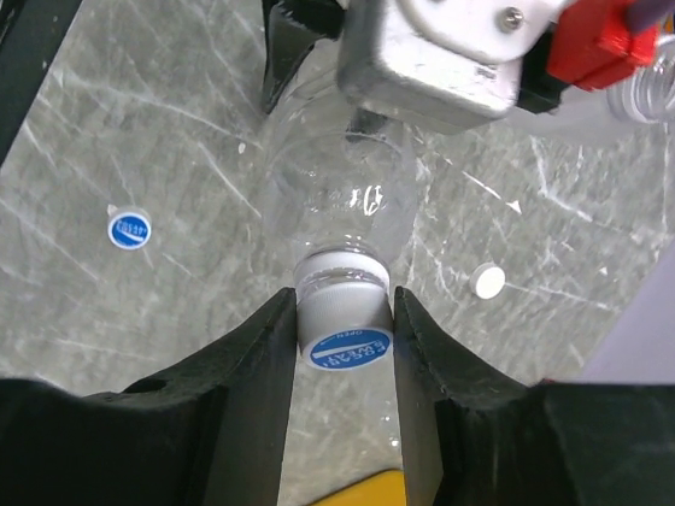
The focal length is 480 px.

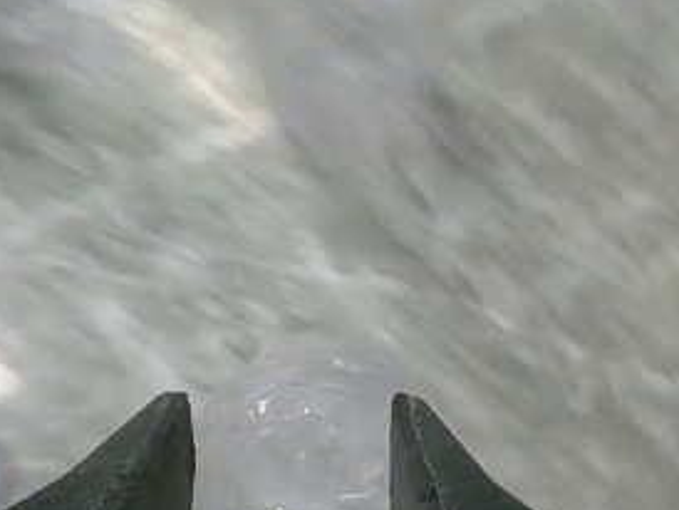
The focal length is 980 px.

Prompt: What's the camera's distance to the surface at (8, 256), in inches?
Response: Its depth is about 15.3 inches.

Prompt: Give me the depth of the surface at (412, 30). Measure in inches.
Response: Close to 15.6 inches.

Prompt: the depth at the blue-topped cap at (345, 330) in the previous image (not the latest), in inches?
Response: Roughly 5.3 inches from the viewpoint.

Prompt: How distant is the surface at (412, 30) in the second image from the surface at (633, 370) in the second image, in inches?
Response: Straight line: 6.4 inches.

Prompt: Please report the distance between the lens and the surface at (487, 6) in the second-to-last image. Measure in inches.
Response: Looks like 4.1 inches.

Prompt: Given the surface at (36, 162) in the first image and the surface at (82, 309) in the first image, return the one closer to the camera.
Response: Should be the surface at (36, 162) in the first image.

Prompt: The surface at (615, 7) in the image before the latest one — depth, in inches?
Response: About 3.8 inches.

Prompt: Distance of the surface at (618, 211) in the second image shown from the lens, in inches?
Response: 15.5 inches from the camera.

